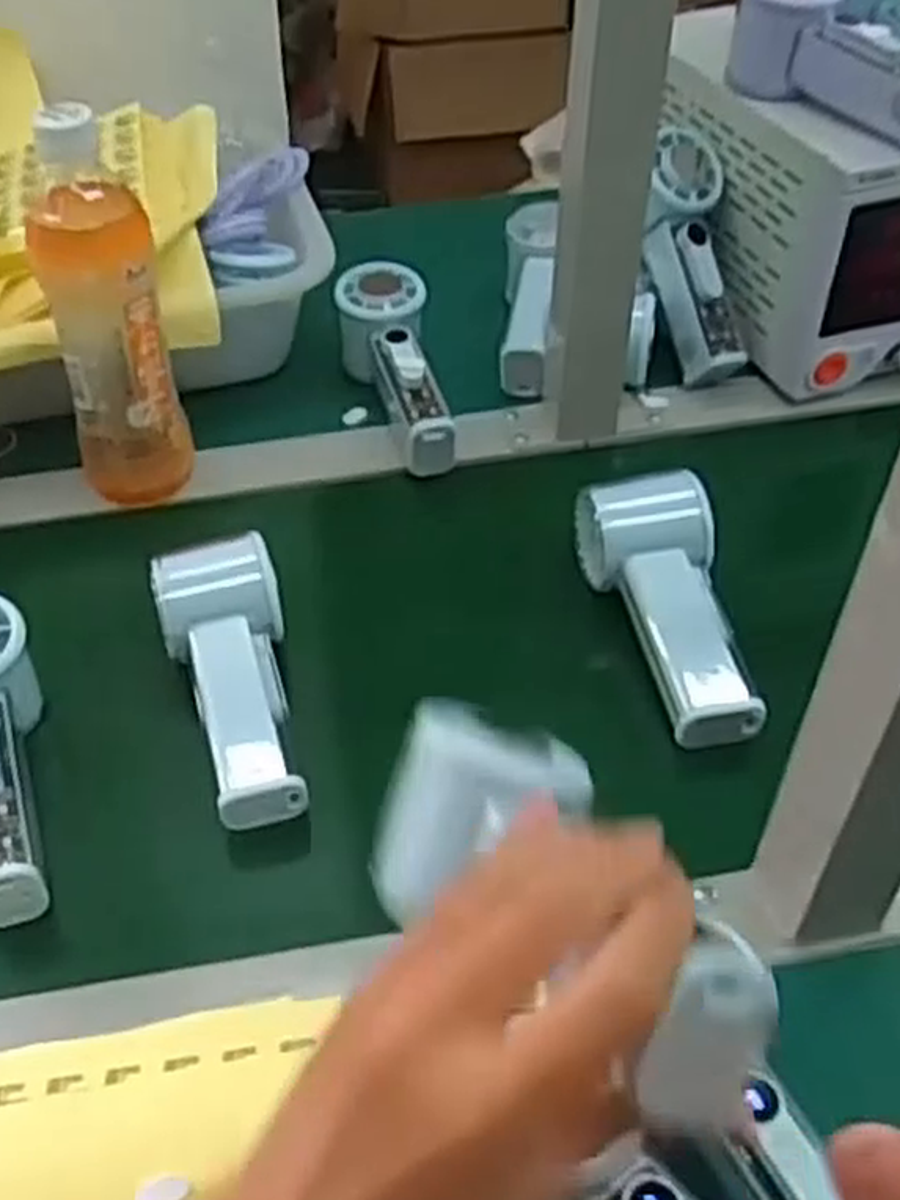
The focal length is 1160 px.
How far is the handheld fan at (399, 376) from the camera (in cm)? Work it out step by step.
Endpoints: (373, 259), (419, 478)
Physical size ≈ 14.1 cm
Apparent size = √((419 - 373)² + (478 - 259)²) = 224 px
Depth = focal length × physical size / apparent size = 1160 × 14.1 / 224 = 73.0 cm
